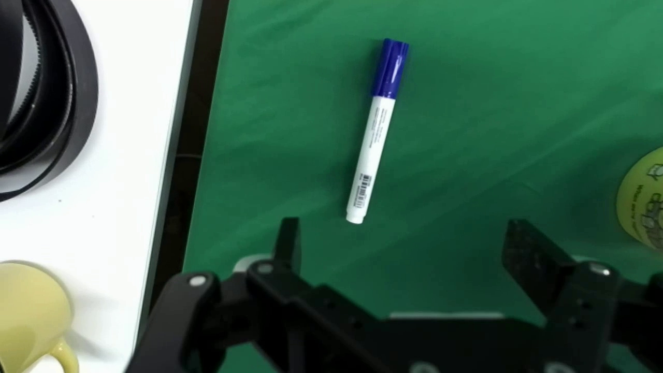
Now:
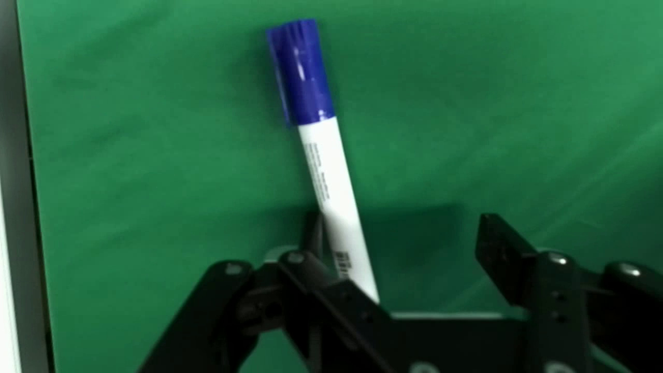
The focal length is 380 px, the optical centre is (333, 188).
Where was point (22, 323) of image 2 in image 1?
[161, 196]
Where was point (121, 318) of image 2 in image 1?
[238, 196]
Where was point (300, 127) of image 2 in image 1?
[374, 97]
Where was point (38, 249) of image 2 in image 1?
[186, 149]
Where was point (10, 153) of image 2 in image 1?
[187, 85]
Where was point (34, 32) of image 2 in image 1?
[235, 18]
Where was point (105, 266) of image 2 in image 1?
[237, 162]
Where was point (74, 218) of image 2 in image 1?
[228, 129]
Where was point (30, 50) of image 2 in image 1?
[230, 28]
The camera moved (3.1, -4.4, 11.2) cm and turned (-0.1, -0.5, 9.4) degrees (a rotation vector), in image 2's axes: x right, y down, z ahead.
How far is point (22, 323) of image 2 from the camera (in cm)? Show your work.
Match in image 1: (161, 196)
Lens distortion: small
Corrected for the turn = (161, 196) rotated by (0.1, 0.5, -9.4) degrees = (169, 223)
Disparity in x = 169 - 22 = 147 px
Pixels from centre = 169 - 333 = -164 px
Depth = (focal length * move right - pixels from centre * move ahead) / disparity = (380 * 3.1 - (-164) * 11.2) / 147 = (1178 - (-1836.8)) / 147 = 3014.8 / 147 = 20.5 cm
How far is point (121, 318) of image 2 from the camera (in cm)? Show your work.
Match in image 1: (238, 196)
Lens distortion: small
Corrected for the turn = (238, 196) rotated by (0.1, 0.5, -9.4) degrees = (244, 210)
Disparity in x = 244 - 121 = 123 px
Pixels from centre = 244 - 333 = -89 px
Depth = (focal length * move right - pixels from centre * move ahead) / disparity = (380 * 3.1 - (-89) * 11.2) / 123 = (1178 - (-996.8)) / 123 = 2174.8 / 123 = 17.7 cm
